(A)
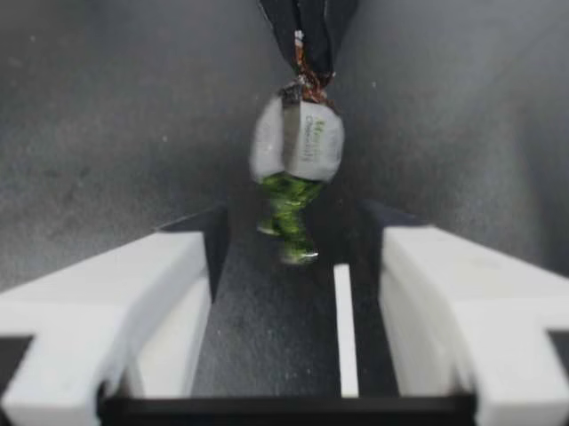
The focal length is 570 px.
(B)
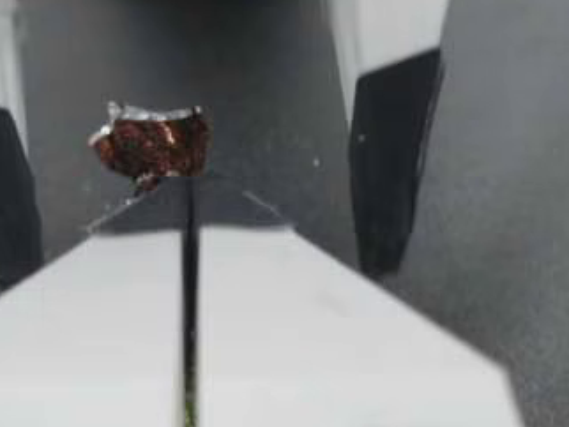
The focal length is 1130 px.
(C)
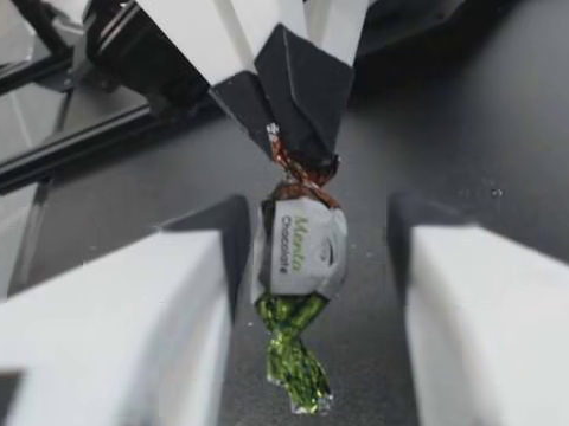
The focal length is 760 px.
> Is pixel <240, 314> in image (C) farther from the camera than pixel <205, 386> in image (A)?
yes
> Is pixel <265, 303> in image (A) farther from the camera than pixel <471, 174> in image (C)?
no
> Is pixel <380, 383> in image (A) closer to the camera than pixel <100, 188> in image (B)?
yes
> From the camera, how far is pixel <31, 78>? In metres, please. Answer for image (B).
0.476
